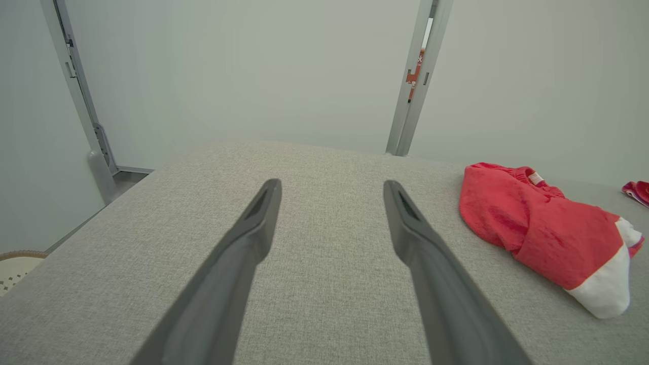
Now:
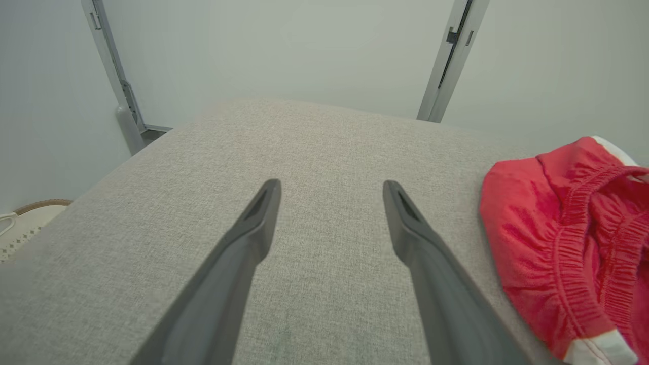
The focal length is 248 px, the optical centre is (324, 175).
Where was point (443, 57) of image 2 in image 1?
[405, 96]
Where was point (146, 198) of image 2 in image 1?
[122, 250]
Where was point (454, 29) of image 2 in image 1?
[412, 71]
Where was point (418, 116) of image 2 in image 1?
[387, 149]
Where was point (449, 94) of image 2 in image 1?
[413, 128]
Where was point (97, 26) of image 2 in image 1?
[72, 74]
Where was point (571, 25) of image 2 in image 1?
[512, 65]
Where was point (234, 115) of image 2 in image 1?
[210, 159]
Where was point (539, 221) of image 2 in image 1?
moved
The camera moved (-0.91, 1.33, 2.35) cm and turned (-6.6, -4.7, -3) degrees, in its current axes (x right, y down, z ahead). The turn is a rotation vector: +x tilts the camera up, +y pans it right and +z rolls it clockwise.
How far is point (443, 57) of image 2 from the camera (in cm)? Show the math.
Match in image 1: (405, 96)
Lens distortion: small
Corrected for the turn = (405, 96) rotated by (6.6, 4.7, 3) degrees = (438, 65)
Parallax in y = 65 - 57 = 8 px, too small to triangulate
Estimated depth ≈ 65.0 cm
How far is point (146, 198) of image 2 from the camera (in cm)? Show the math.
Match in image 1: (122, 250)
Lens distortion: too large to triangulate
Estimated depth ≈ 23.7 cm
